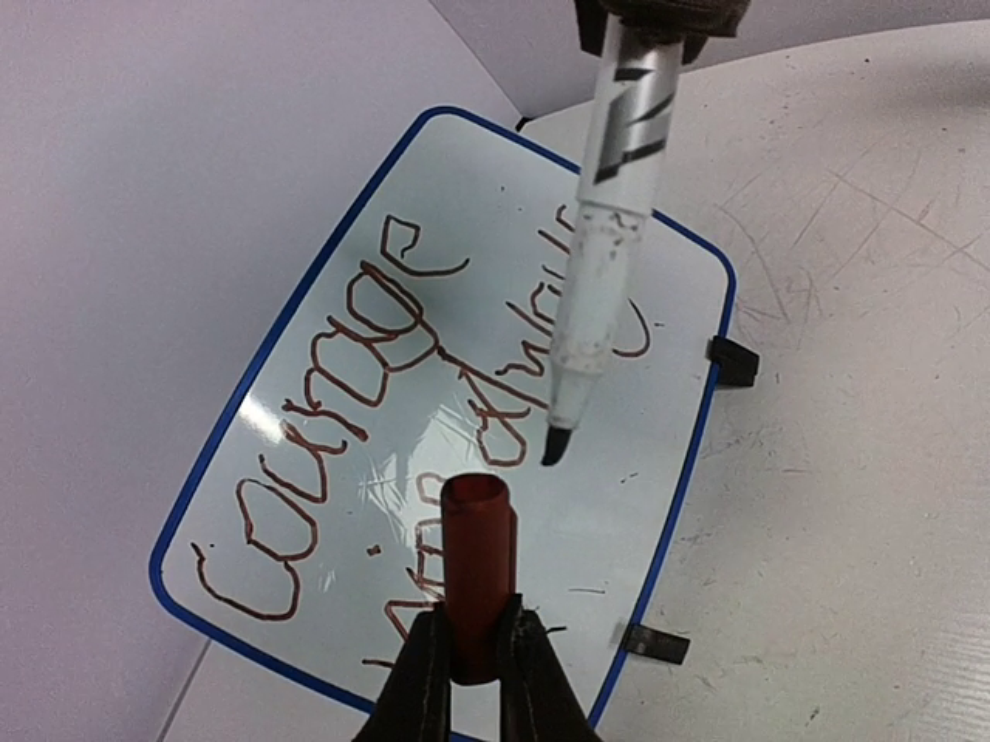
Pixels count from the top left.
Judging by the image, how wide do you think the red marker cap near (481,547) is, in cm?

1.2 cm

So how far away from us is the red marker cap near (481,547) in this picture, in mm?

82 mm

